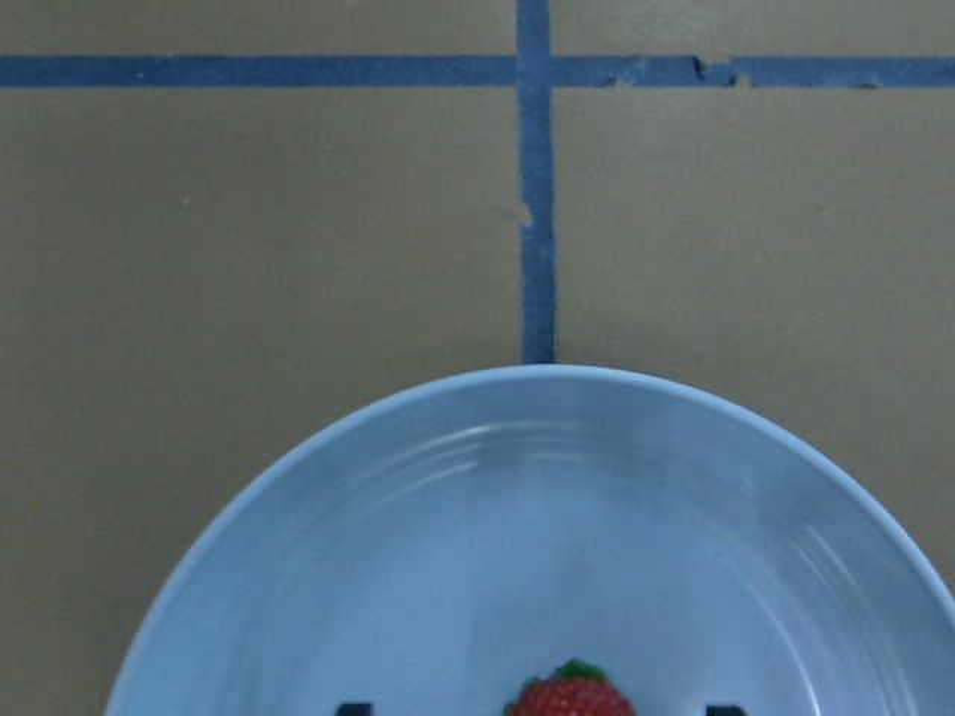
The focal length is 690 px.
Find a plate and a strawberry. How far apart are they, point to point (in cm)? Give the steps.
Plate: pixel (494, 509), depth ≈ 17.7 cm
Strawberry: pixel (569, 695), depth ≈ 16.5 cm
Gap across the image ≈ 4.6 cm
Depth gap = 17.7 - 16.5 = 1.2 cm
Total distance = √(gap across the image² + depth gap²) = √(4.6² + 1.2²) = 4.8 cm
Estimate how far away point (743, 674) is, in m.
0.171
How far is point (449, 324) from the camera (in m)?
0.188
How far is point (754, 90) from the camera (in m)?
0.200
